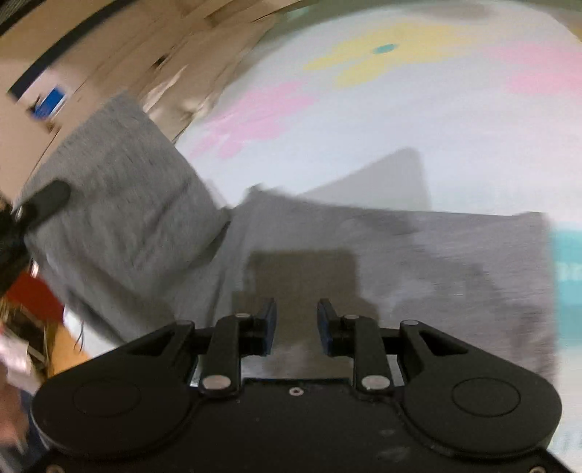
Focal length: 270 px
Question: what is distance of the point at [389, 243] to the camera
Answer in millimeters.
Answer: 259

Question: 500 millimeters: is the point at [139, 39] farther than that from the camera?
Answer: Yes

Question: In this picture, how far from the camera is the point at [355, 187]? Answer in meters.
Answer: 0.316

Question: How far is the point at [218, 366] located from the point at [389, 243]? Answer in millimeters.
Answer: 227

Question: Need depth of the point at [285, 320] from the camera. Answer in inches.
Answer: 10.6

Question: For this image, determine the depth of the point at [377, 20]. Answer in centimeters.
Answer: 54.5

